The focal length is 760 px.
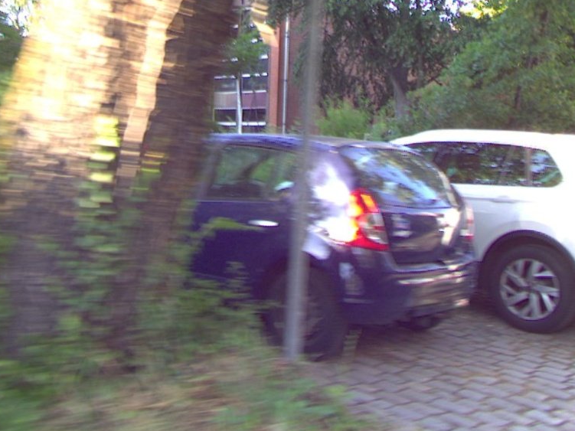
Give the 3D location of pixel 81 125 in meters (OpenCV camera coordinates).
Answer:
(-0.84, -0.35, 3.03)

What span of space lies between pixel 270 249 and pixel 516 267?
252 cm

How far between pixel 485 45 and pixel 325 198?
35.3ft

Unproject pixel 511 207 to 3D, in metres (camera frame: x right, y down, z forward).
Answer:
(1.90, -0.08, 6.84)

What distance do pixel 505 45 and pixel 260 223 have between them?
11.0 meters

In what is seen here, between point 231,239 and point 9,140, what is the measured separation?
103 inches

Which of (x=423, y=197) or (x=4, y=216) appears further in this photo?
(x=423, y=197)

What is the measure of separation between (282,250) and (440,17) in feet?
71.9

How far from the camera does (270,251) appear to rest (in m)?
5.39

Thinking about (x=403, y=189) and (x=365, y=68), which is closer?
(x=403, y=189)

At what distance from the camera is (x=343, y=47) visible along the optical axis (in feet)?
105

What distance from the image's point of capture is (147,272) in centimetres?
631

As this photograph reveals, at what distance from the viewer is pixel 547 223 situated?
663cm

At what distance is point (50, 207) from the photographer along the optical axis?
3003 millimetres

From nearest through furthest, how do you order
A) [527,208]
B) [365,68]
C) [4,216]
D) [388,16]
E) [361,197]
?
1. [4,216]
2. [361,197]
3. [527,208]
4. [388,16]
5. [365,68]

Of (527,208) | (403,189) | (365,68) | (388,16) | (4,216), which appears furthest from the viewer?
(365,68)

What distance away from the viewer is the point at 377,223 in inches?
198

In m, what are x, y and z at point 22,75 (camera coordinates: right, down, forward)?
(-1.15, -0.58, 3.16)

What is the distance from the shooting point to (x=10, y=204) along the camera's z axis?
9.96ft

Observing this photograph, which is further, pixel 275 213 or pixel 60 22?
pixel 275 213

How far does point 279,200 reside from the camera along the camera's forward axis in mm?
5416

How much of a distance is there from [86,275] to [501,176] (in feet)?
12.4

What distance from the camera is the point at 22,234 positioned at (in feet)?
9.92
